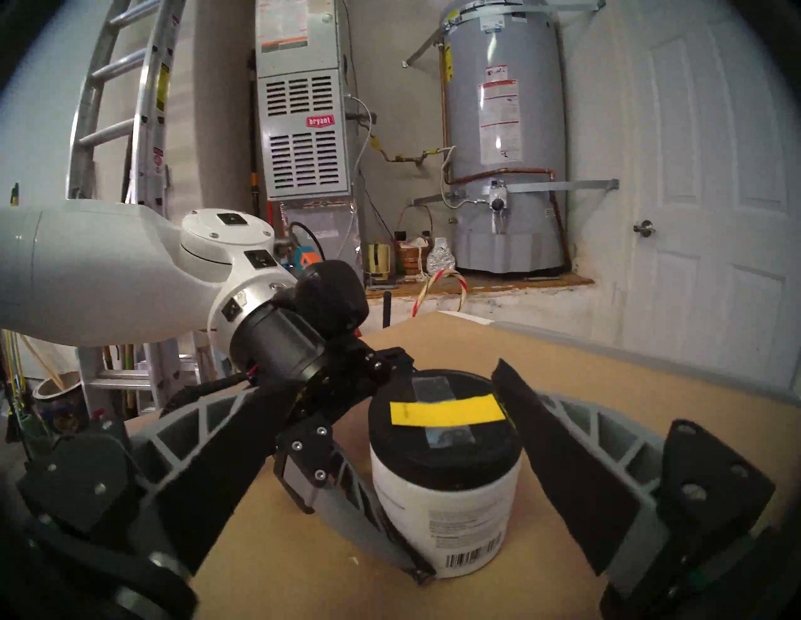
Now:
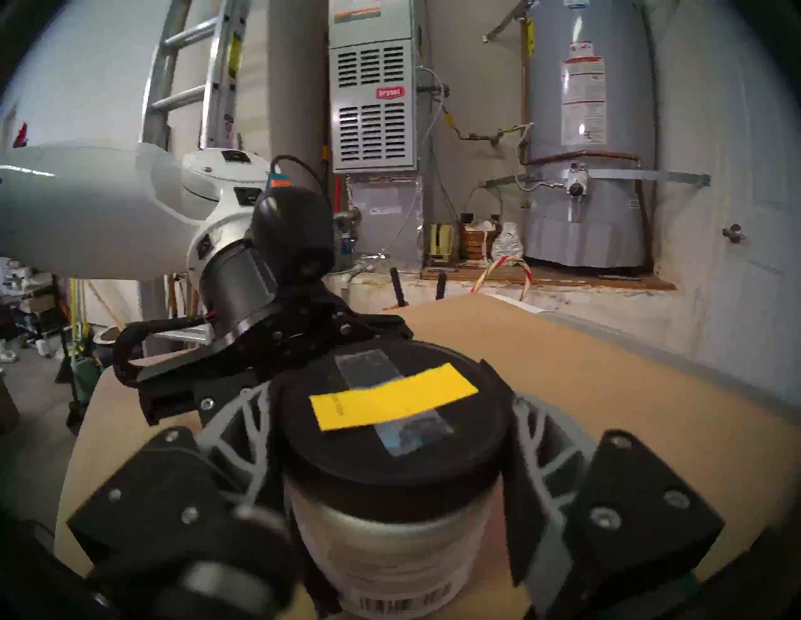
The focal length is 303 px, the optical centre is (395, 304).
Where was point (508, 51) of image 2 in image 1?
[427, 75]
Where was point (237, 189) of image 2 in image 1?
[247, 253]
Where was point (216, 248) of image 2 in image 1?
[244, 310]
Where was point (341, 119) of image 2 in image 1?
[272, 147]
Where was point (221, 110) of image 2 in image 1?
[150, 143]
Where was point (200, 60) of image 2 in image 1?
[126, 92]
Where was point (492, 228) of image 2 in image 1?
[425, 244]
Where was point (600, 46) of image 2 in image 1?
[514, 69]
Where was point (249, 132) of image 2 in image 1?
[177, 164]
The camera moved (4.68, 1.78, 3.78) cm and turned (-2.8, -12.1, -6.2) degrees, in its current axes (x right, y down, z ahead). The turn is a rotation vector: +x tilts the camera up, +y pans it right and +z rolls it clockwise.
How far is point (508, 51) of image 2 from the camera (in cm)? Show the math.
Match in image 1: (427, 75)
Lens distortion: too large to triangulate
Depth by eye: about 154.0 cm
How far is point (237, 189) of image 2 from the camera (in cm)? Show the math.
Match in image 1: (247, 253)
Lens distortion: too large to triangulate
Depth by eye: about 19.0 cm
